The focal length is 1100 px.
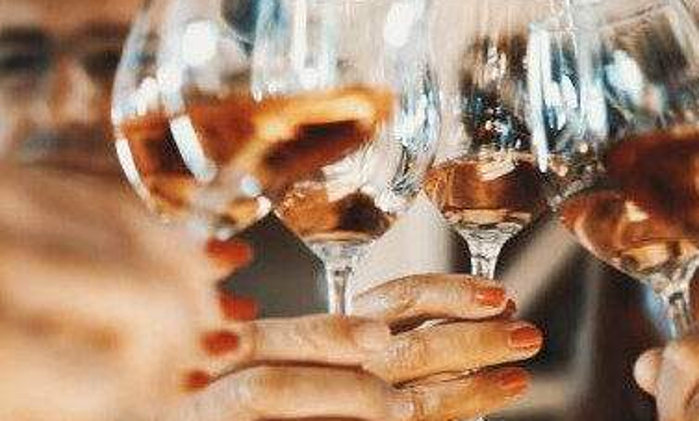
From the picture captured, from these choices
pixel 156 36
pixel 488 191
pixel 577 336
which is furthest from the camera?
pixel 577 336

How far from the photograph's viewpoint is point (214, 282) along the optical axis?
40 cm

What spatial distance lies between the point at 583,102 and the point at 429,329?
14 centimetres

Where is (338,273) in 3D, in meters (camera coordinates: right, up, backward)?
(-0.01, -0.03, -0.53)

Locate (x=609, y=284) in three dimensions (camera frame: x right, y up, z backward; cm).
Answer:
(23, -7, -97)

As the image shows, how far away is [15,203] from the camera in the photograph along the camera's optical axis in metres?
0.37

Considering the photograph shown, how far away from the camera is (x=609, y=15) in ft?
1.59

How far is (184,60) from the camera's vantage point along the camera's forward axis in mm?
452

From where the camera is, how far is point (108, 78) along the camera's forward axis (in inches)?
19.9

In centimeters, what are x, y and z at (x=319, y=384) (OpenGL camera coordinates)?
(-1, -7, -46)

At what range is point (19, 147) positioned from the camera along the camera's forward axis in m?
0.37

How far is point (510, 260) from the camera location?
1.27 meters

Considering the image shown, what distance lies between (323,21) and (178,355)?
15 centimetres

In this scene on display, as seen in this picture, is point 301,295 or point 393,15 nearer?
point 393,15

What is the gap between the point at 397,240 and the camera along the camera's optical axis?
1.21 metres

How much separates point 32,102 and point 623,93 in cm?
24

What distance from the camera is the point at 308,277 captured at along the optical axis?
4.24 feet

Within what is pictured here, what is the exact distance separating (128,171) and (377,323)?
122 mm

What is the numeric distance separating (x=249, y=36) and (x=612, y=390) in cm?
69

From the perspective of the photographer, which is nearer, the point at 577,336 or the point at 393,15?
the point at 393,15

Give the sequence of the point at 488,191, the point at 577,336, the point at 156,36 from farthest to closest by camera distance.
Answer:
the point at 577,336 → the point at 488,191 → the point at 156,36

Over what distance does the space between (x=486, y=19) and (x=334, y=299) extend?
0.52 feet

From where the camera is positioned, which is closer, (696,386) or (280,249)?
(696,386)
